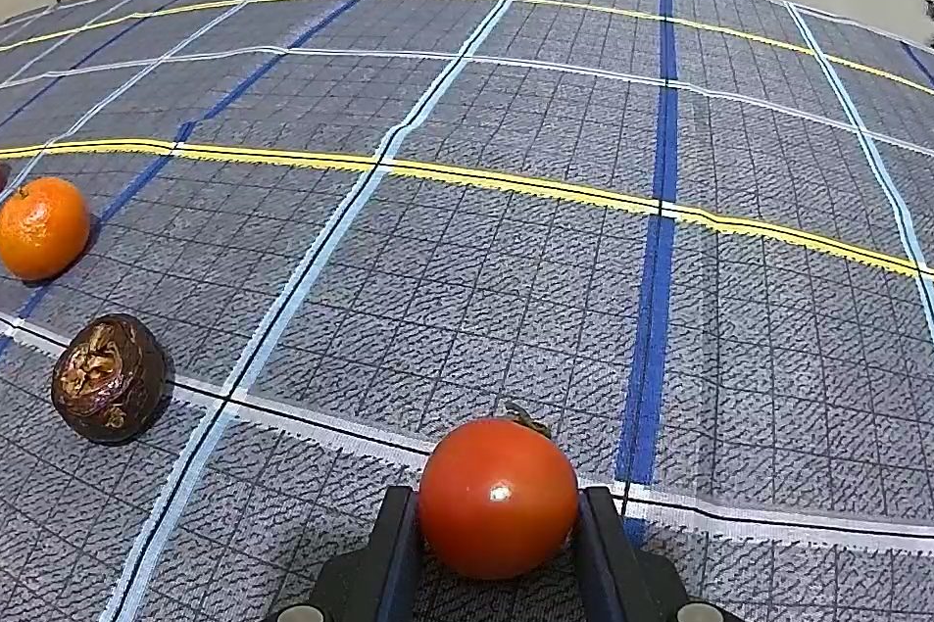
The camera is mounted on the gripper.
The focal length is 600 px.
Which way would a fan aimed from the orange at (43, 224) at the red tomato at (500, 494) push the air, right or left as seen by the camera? right
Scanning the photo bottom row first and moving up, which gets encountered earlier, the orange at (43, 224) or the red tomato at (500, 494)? the red tomato
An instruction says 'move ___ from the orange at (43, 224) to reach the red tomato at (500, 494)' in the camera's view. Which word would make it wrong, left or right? left
